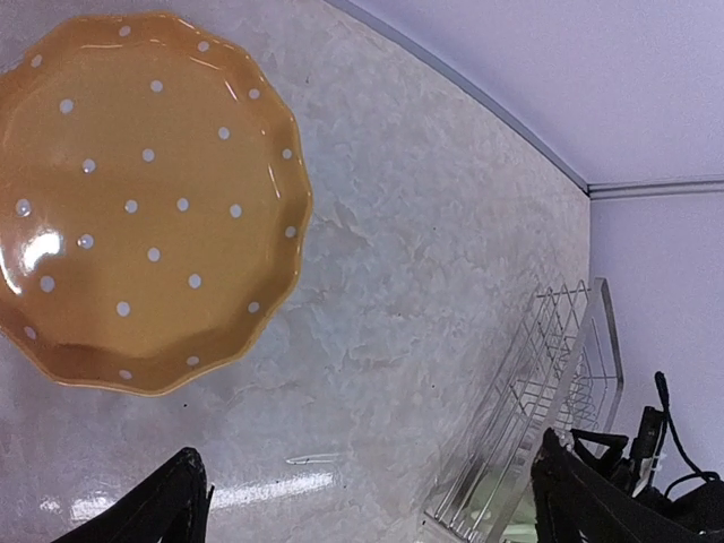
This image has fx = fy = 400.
Q: Find the depth of pixel (422, 25). Use centimeters.
A: Pixel (422, 25) sits about 38.9 centimetres away.
Q: How far does pixel (422, 25) sit from pixel (144, 466) in centimeters?
A: Around 49.3 centimetres, point to point.
Q: For this photo, is pixel (17, 332) or pixel (144, 466) closer to the camera?
A: Pixel (17, 332), by the look of it.
Q: What distance is there between pixel (661, 520) and pixel (160, 428) in centimeters?
A: My estimate is 27.1 centimetres.
Q: What's the distance from my viewpoint to pixel (572, 329) in centimeters?
A: About 69.4 centimetres from the camera.
Q: please estimate depth for pixel (208, 217)
Use centimeters.
A: Its depth is about 20.3 centimetres.
Q: Which one is more distant from the lens: pixel (160, 428) or pixel (661, 520)?
A: Pixel (160, 428), I'd say.
Q: Estimate how far pixel (208, 217) lies from pixel (572, 329) in the physical scene. Use centimeters.
A: Roughly 70.6 centimetres in a straight line.
